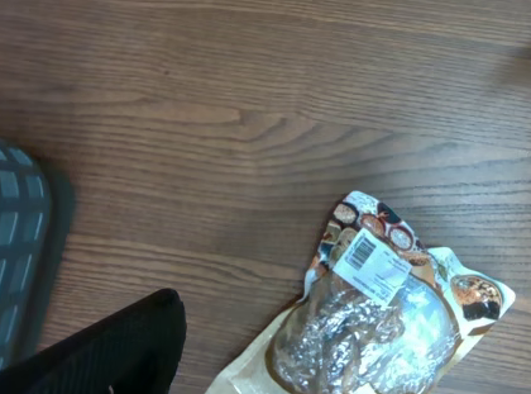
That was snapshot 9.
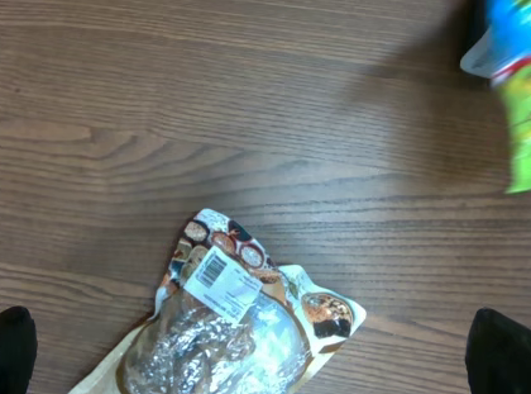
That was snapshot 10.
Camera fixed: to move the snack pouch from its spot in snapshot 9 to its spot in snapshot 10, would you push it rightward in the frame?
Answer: no
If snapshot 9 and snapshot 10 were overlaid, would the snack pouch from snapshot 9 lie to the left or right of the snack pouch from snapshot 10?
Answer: right
